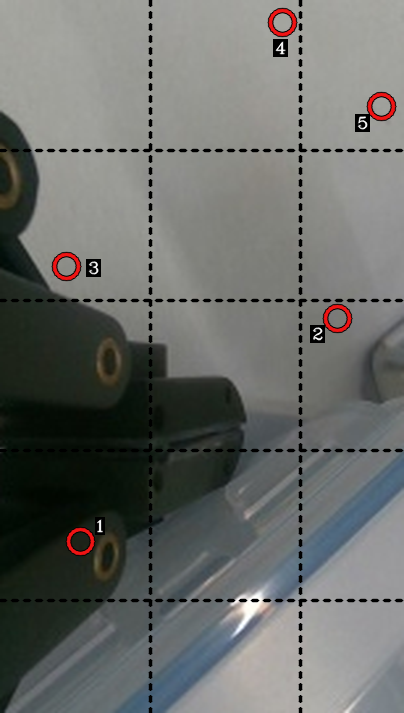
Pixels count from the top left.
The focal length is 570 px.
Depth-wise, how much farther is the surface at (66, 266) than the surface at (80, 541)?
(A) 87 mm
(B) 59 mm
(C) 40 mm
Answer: (B)
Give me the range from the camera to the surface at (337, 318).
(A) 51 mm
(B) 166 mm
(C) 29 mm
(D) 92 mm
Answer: (B)
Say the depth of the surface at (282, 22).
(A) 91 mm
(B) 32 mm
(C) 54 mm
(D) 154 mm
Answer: (D)
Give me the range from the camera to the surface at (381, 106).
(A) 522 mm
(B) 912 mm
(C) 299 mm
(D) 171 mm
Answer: (D)
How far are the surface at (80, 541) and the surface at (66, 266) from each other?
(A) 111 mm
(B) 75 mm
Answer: (B)
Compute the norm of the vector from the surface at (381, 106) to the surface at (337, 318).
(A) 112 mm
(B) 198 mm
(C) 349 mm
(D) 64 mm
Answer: (D)
